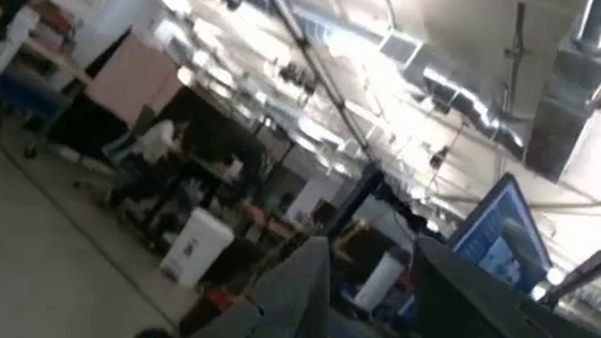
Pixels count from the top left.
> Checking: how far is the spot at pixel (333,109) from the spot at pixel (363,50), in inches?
52.3 in
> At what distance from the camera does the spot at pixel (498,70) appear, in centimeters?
356.4 cm
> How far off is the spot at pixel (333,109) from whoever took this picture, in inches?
206.1 in
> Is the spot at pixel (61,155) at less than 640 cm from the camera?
yep
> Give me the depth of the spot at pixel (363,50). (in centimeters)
396.6 cm
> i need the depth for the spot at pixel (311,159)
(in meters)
5.445 m
